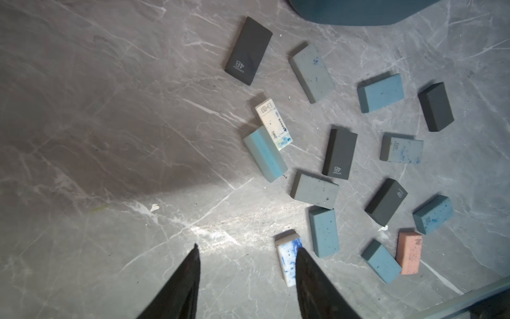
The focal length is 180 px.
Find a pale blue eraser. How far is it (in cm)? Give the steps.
Location: (379, 94)
Endpoints: (359, 101), (402, 86)
Size in pixels = √((402 − 359)² + (101 − 86)²) = 46 px
Real size ≈ 4.7 cm
Distance from the camera = focal length × real size / size in pixels = 180 × 4.7 / 46 = 18.4 cm
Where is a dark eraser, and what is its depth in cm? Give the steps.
Location: (255, 36)
Endpoints: (237, 78), (260, 24)
Size in pixels = √((260 − 237)² + (78 − 24)²) = 59 px
Real size ≈ 4.7 cm
Distance from the camera = focal length × real size / size in pixels = 180 × 4.7 / 59 = 14.3 cm
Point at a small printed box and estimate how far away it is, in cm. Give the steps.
Location: (266, 110)
Endpoints: (262, 103), (286, 145)
Size in pixels = √((286 − 262)² + (145 − 103)²) = 48 px
Real size ≈ 4.1 cm
Distance from the camera = focal length × real size / size in pixels = 180 × 4.1 / 48 = 15.4 cm
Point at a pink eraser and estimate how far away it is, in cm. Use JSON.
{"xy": [409, 238], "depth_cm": 20.5}
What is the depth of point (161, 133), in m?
0.15
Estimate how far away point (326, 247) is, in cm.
18.4
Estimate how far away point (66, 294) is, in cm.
14.9
